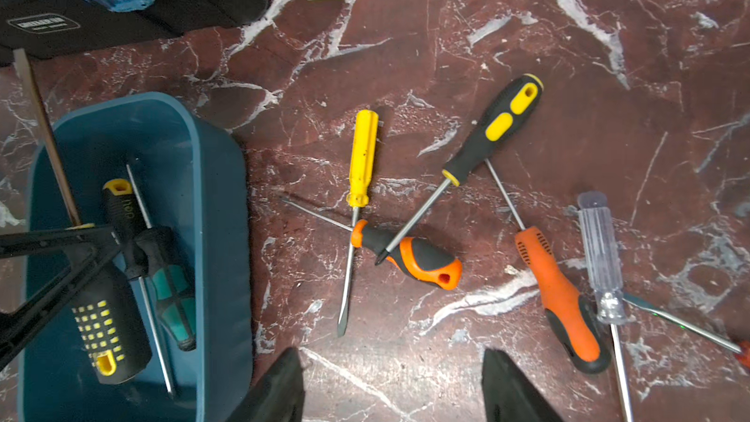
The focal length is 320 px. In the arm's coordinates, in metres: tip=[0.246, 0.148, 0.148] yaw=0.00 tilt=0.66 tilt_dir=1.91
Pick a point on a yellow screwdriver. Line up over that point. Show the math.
Yellow screwdriver: pixel (363, 154)
Where the gripper would land: (439, 292)
Gap right in the picture ≈ -0.052 m
Gap up in the picture ≈ 0.092 m
Picture right, in the arm's axes = (cos(yaw), sin(yaw)) = (cos(0.00), sin(0.00)) = (1.000, 0.000)
Picture up, in the arm's axes = (-sin(yaw), cos(yaw)) = (0.000, 1.000)
Move = gap right × picture right + gap up × picture up = -0.052 × (1.000, 0.000) + 0.092 × (0.000, 1.000) = (-0.052, 0.092) m
Goal = tip + move = (0.246, 0.148) + (-0.052, 0.092) = (0.194, 0.240) m
Distance to move = √((-0.052)² + 0.092²) = 0.106 m
Lined up before the move (within 0.02 m)? 0.106 ≥ 0.02, so no
